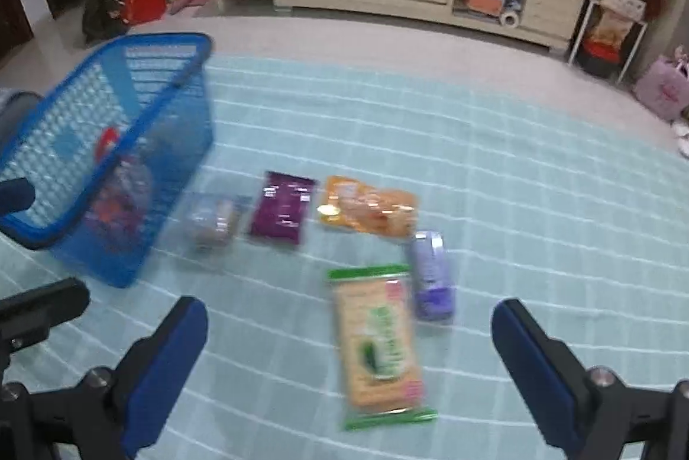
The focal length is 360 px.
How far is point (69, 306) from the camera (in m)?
0.100
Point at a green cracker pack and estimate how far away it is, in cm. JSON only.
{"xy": [380, 344], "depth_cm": 25.9}
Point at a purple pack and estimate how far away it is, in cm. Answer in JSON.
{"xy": [281, 205], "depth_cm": 34.3}
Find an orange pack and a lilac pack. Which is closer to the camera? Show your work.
Orange pack: pixel (368, 208), depth ≈ 34.0 cm
Lilac pack: pixel (430, 276), depth ≈ 28.8 cm
Compare the depths: 28.8 < 34.0
Answer: lilac pack
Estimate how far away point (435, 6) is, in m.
1.395
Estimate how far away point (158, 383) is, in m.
0.071
